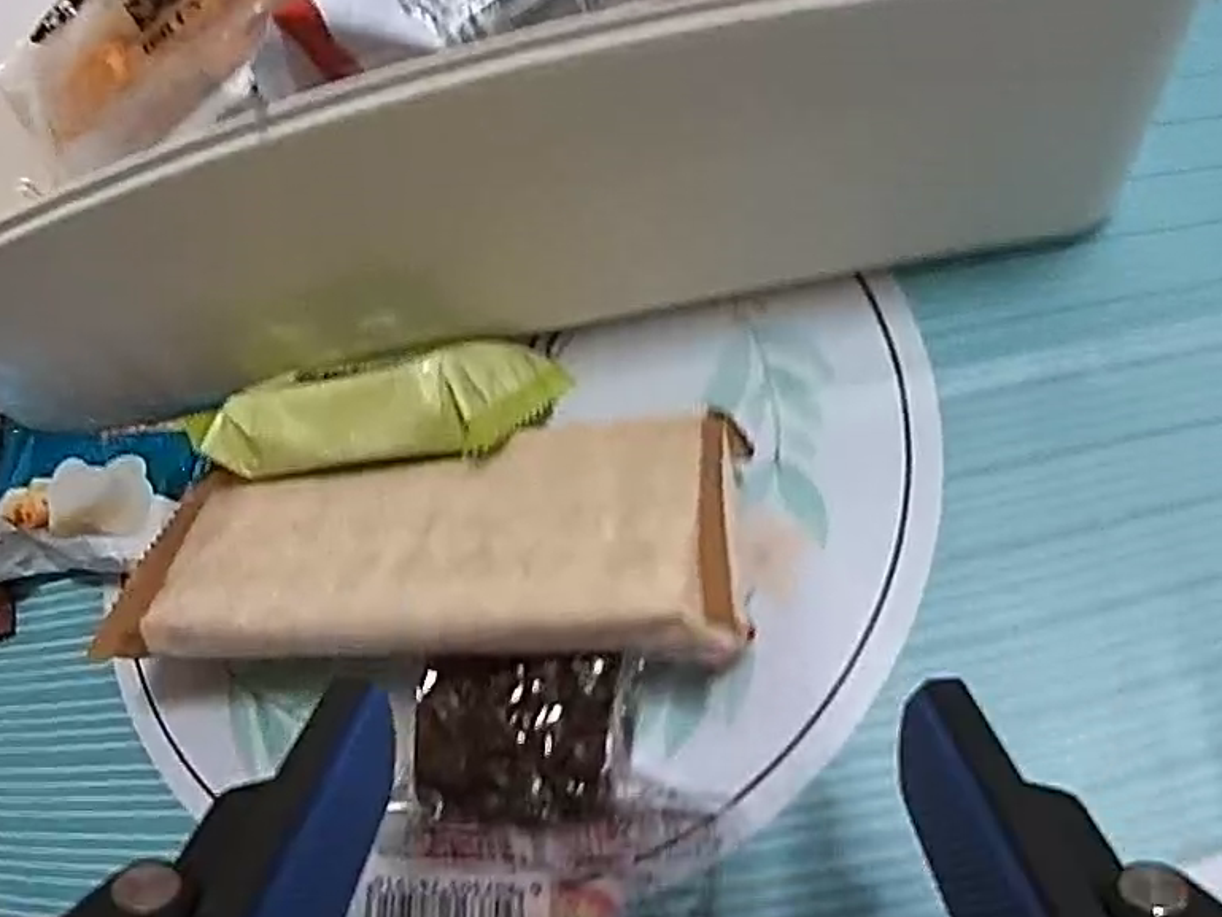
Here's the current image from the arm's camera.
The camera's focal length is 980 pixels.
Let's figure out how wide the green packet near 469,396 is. 1.9 cm.
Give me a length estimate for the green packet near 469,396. 7.9 cm.
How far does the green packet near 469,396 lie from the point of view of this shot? 17.7 cm.
